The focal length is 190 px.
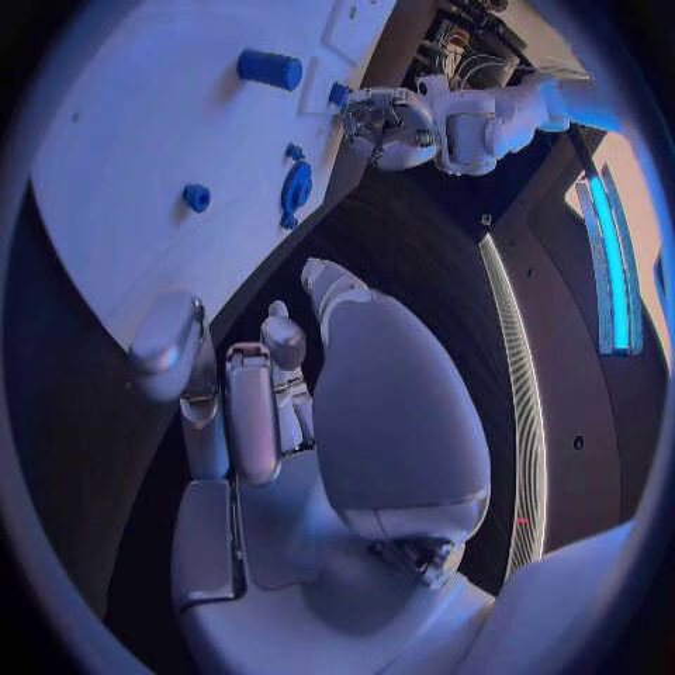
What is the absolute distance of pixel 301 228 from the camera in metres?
0.360

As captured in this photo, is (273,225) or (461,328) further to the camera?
(461,328)

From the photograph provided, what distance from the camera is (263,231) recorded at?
219mm

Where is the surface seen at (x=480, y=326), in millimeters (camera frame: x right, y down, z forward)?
(1177, -69, 1247)

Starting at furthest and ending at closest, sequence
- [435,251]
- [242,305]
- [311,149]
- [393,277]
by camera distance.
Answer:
[435,251]
[393,277]
[242,305]
[311,149]

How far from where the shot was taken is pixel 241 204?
0.150 m

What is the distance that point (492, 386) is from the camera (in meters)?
1.046

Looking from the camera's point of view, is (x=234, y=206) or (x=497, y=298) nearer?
(x=234, y=206)

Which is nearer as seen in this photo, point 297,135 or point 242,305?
point 297,135

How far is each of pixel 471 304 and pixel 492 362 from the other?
413 mm

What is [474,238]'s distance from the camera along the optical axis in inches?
86.81

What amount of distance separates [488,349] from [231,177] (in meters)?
1.698

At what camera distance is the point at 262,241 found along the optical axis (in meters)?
0.229

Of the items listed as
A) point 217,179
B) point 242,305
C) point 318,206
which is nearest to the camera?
point 217,179

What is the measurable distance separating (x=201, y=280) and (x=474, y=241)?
3.247 metres

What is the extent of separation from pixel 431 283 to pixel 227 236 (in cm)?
121.6

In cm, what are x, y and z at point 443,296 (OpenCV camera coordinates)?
(73.5, -22.2, 112.4)

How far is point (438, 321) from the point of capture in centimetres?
98.8

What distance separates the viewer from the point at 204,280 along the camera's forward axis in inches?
5.99

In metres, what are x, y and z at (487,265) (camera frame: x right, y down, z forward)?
(2.149, -0.813, 2.053)

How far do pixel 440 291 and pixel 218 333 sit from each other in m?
1.275

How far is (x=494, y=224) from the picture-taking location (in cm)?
200.2

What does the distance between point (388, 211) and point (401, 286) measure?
1.999ft
